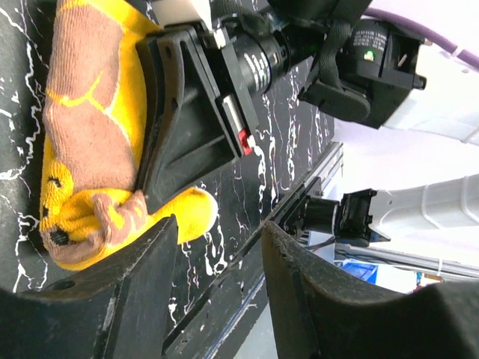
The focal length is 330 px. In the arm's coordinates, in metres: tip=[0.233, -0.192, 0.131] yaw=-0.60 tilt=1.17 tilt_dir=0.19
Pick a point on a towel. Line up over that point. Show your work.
Towel: pixel (96, 218)
Spot straight below the gripper: (108, 204)
Offset right in the image ≈ -0.005 m
Offset up in the image ≈ -0.008 m
Image right, in the arm's axes = (cos(yaw), sin(yaw)) = (cos(-0.60), sin(-0.60)) = (0.825, -0.565)
Image up, in the arm's axes = (-sin(yaw), cos(yaw)) = (0.565, 0.825)
Move = offset right · image right + offset up · image up = -0.005 · (0.825, -0.565) + (-0.008) · (0.565, 0.825) = (-0.009, -0.004) m
Goal = tip + move = (0.233, -0.192) + (-0.009, -0.004) = (0.224, -0.196) m
Length of the move = √((-0.009)² + (-0.004)²) = 0.010 m
Lined up to begin with (within 0.02 m)? 0.010 < 0.02, so yes
